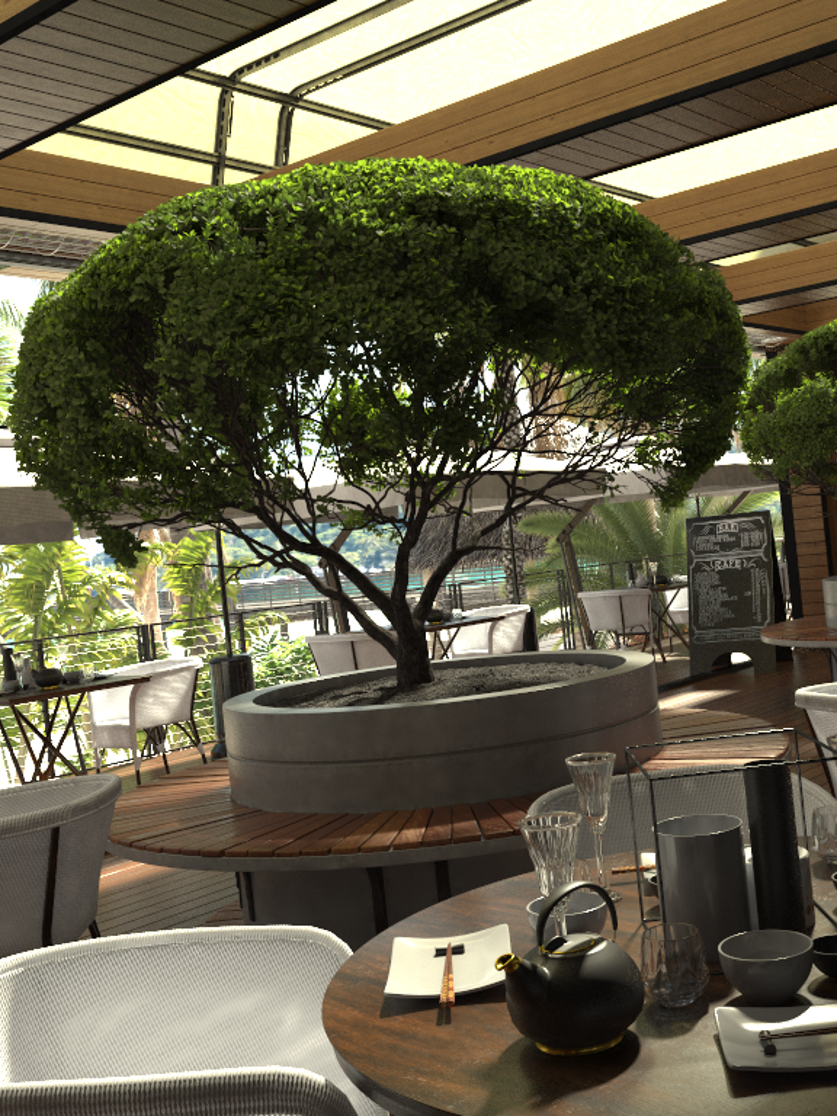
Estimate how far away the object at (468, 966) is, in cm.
175.3
